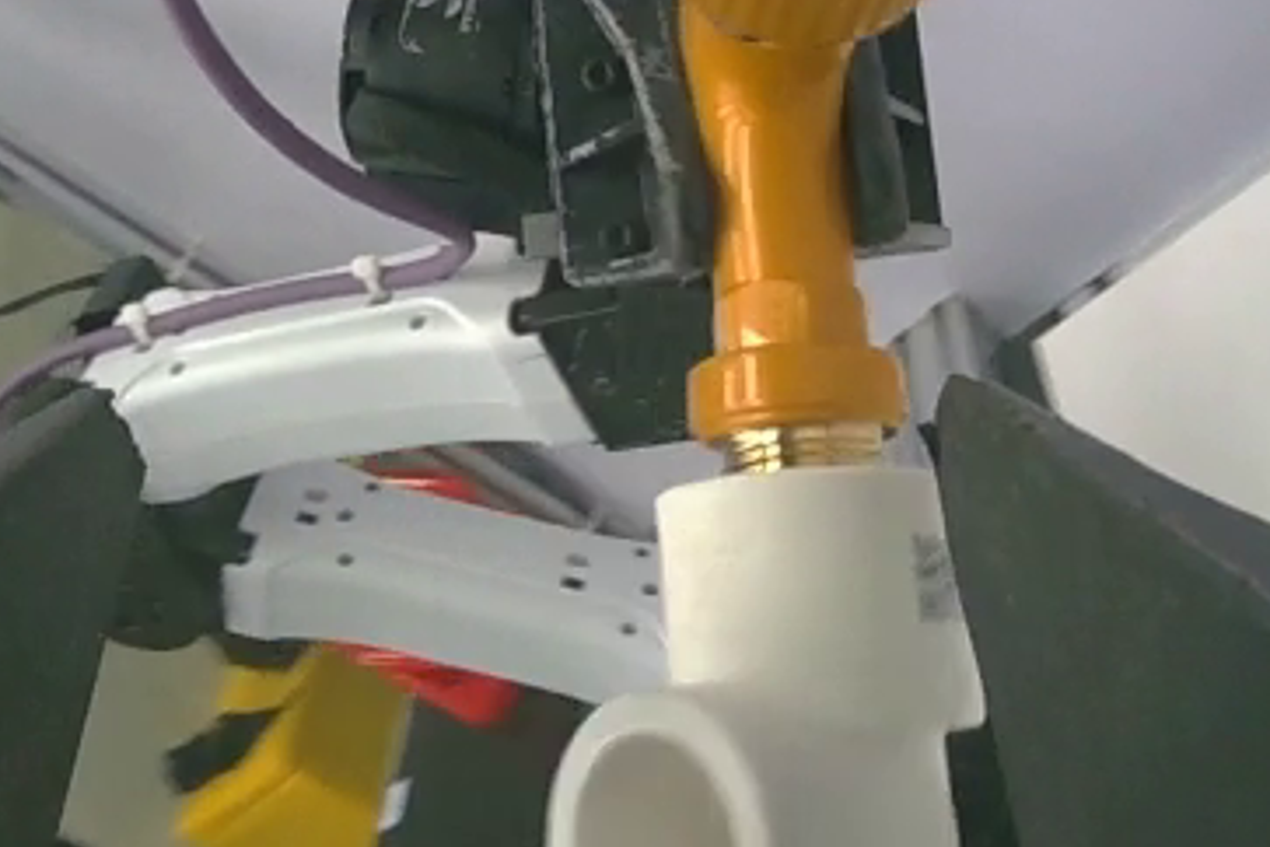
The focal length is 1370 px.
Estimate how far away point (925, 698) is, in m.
0.15
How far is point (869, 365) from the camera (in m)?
0.17
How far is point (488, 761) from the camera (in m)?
0.90
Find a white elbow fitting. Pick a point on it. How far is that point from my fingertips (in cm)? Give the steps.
Where the fingertips would meet: pixel (537, 410), depth: about 14.9 cm
White elbow fitting: pixel (750, 827), depth: about 14.1 cm
Ahead = object depth - fingertip depth = 14.1 - 14.9 = -0.8 cm
Right of the fingertips: about 2.2 cm
Down from the fingertips: about 4.3 cm
Total distance = sqrt(ahead^2 + right^2 + down^2) = sqrt((-0.8)^2 + 2.2^2 + 4.3^2) = 4.9 cm
